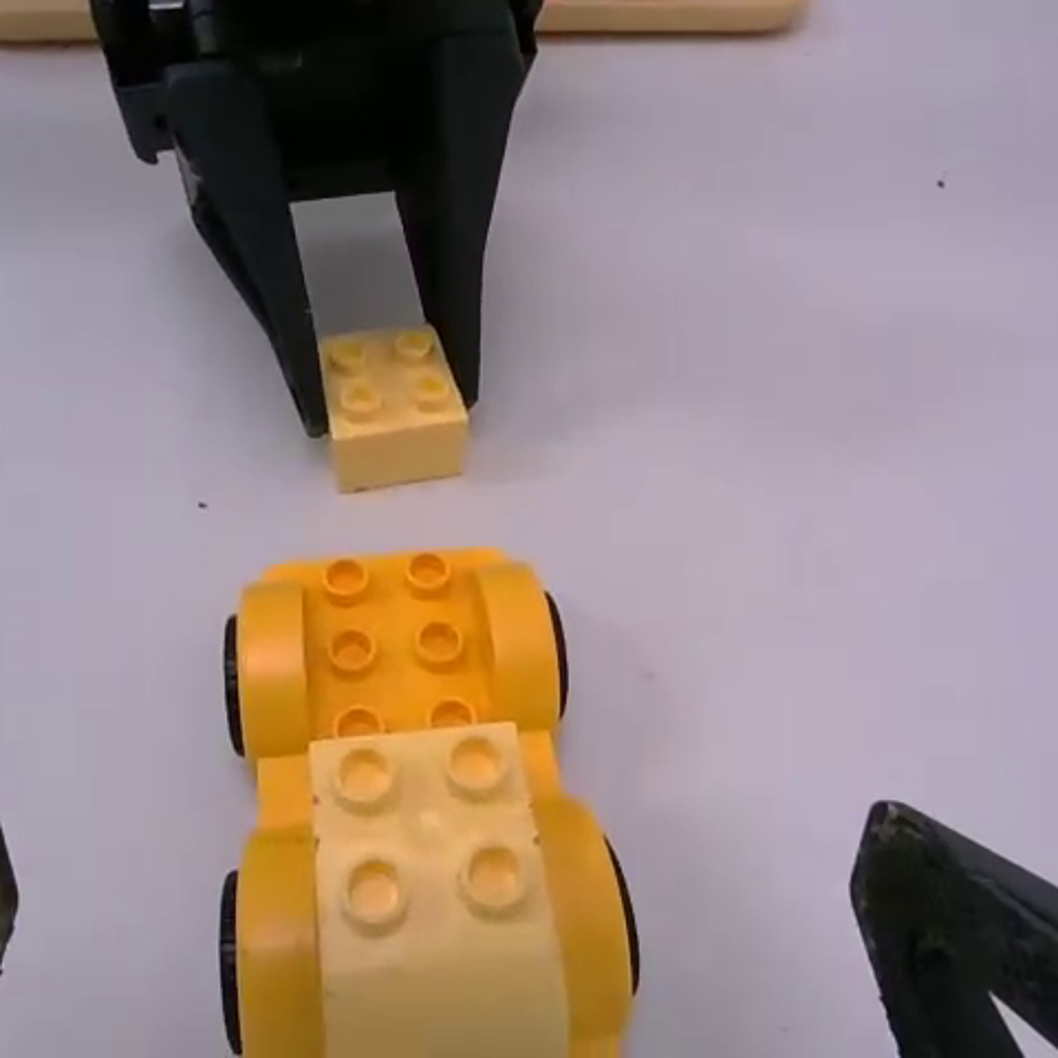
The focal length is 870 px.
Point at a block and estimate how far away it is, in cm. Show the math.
Position in the image: (395, 406)
Edges: (387, 332), (404, 481)
Apparent size = sqrt((404 - 387)**2 + (481 - 332)**2) = 150 px
Actual size ~ 3.7 cm
Depth = focal length * actual size / apparent size = 870 * 3.7 / 150 = 21.5 cm
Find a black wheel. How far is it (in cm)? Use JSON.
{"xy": [230, 882], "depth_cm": 13.1}
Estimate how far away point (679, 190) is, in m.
0.300
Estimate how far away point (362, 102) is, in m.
0.206
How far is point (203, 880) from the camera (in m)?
0.153
